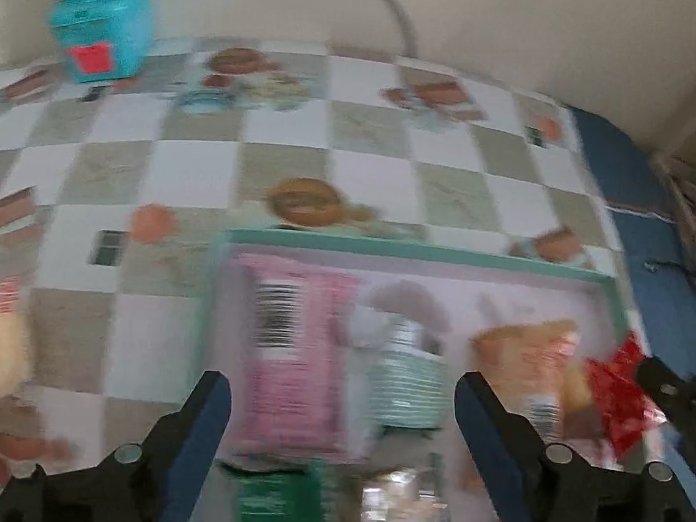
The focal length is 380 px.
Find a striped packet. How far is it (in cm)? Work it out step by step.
Position in the image: (408, 380)
Edge pixels: (410, 429), (413, 320)
Size in pixels = √((413 - 410)² + (429 - 320)²) = 109 px
Actual size ≈ 5.1 cm
Distance = focal length · actual size / size in pixels = 380 · 5.1 / 109 = 17.8 cm
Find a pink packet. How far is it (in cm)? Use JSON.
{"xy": [295, 355], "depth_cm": 17.1}
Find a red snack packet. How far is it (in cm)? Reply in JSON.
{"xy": [617, 393], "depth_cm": 18.4}
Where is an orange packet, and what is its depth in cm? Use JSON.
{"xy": [529, 355], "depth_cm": 19.0}
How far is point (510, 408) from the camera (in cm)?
18.1
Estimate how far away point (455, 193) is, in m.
0.286
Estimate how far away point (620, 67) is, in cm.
34.3
